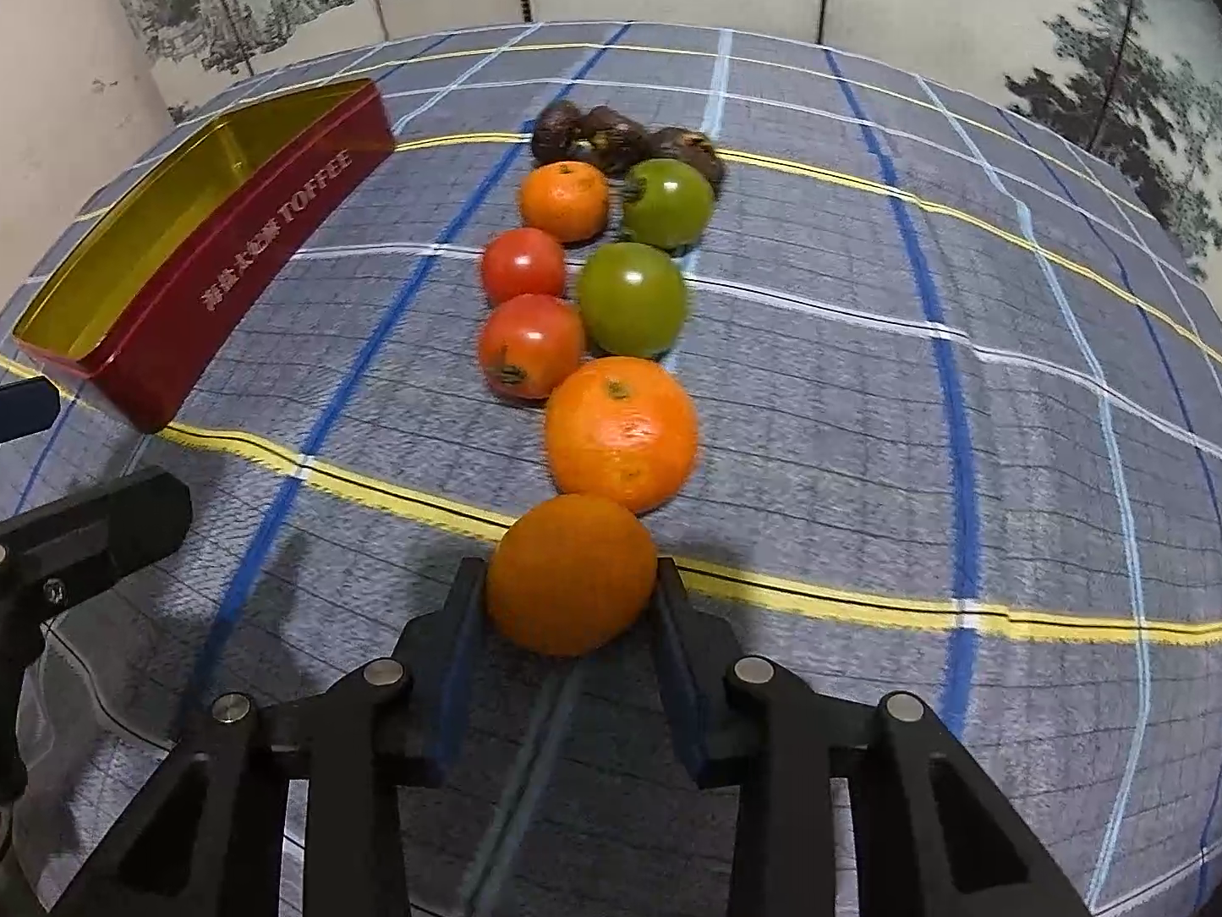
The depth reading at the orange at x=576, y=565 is ten centimetres.
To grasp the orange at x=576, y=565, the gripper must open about three centimetres.
